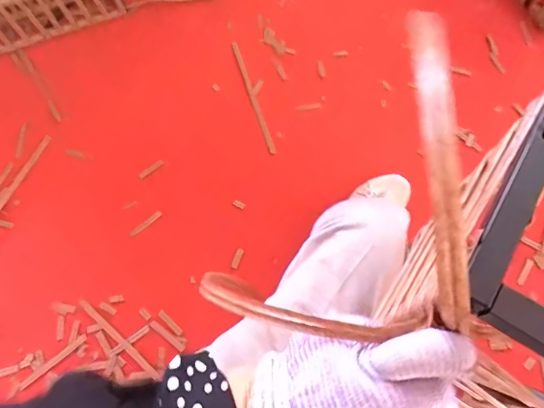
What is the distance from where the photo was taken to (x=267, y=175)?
0.891 m

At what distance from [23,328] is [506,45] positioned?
3.837 ft

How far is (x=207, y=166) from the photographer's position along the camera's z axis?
881 millimetres

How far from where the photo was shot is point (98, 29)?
3.327ft

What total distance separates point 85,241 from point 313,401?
75.1cm

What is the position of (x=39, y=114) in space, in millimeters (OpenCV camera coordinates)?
(-516, -200, 945)

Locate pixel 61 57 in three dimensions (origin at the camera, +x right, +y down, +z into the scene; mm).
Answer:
(-483, -337, 975)

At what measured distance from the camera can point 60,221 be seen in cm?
86.0

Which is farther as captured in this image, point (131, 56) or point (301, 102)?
point (131, 56)

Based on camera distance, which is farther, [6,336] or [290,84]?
[290,84]

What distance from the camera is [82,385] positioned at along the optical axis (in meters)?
0.241

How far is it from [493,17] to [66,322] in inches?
45.35

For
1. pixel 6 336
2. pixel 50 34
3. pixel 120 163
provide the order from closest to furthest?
pixel 6 336, pixel 120 163, pixel 50 34

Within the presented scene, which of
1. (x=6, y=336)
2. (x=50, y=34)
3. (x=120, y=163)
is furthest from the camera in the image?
(x=50, y=34)

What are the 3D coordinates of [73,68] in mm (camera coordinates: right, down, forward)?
(-467, -317, 998)

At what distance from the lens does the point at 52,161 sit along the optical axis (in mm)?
900

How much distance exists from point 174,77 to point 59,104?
28.9 cm

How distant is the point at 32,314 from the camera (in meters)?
0.811

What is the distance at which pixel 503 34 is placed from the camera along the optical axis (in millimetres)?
980

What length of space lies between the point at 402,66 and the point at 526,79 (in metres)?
0.265

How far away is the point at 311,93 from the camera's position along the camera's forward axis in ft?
3.128

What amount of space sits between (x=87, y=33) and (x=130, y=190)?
0.428 m
